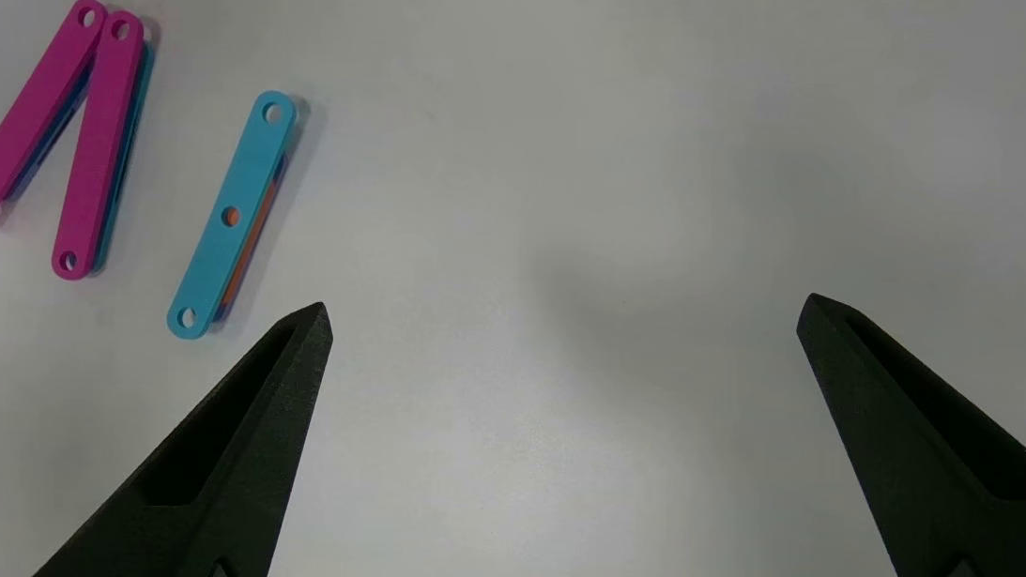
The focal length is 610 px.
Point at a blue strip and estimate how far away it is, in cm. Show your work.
Position in the image: (265, 136)
Opposite edges: (182, 338), (283, 94)
Span in the image = sqrt((283 - 182)^2 + (338 - 94)^2) = 264 px
True span: about 11.8 cm
Distance from the camera = focal length * true span / span in the image = 610 * 11.8 / 264 = 27.3 cm
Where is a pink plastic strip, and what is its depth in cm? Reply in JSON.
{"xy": [39, 100], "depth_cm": 29.2}
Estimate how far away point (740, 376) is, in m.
0.25
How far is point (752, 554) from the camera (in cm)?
24.3
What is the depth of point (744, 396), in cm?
24.6
